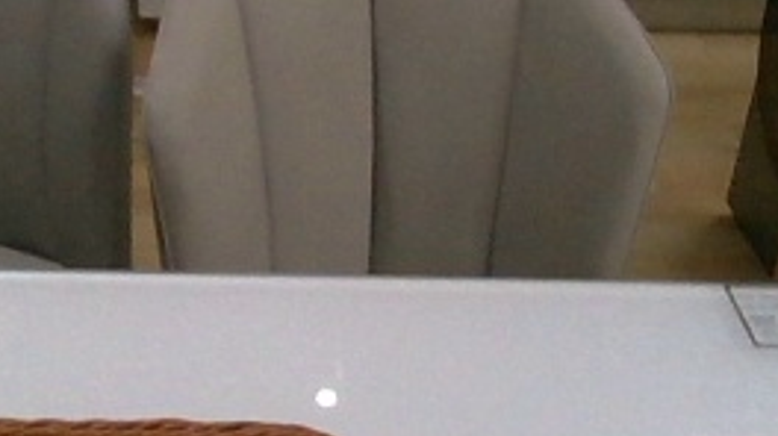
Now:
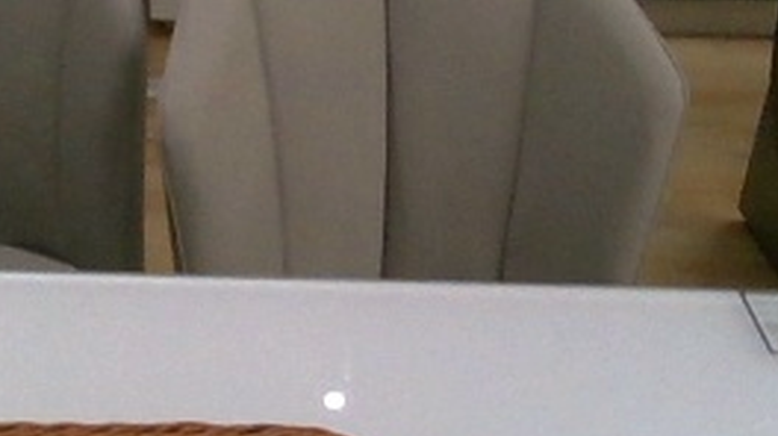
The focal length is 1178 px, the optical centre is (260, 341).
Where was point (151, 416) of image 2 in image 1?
[135, 414]
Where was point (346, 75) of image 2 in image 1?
[331, 71]
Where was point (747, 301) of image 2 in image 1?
[732, 295]
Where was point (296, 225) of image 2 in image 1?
[282, 222]
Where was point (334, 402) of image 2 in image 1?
[326, 398]
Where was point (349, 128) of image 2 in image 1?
[334, 124]
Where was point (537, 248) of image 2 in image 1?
[524, 244]
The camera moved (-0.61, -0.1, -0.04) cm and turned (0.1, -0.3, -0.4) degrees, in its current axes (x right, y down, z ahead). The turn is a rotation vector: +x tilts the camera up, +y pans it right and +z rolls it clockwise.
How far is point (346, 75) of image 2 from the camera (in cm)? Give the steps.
Match in image 1: (331, 71)
Lens distortion: small
With the camera's turn undone = (331, 71) rotated by (-0.1, 0.3, 0.4) degrees = (339, 74)
Parallax in x = 339 - 346 = -7 px, too small to triangulate
Depth ≈ 104.8 cm
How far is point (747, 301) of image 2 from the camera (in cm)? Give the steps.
Match in image 1: (732, 295)
Lens distortion: small
With the camera's turn undone = (732, 295) rotated by (-0.1, 0.3, 0.4) degrees = (739, 300)
Parallax in x = 739 - 747 = -8 px, too small to triangulate
Depth ≈ 82.2 cm
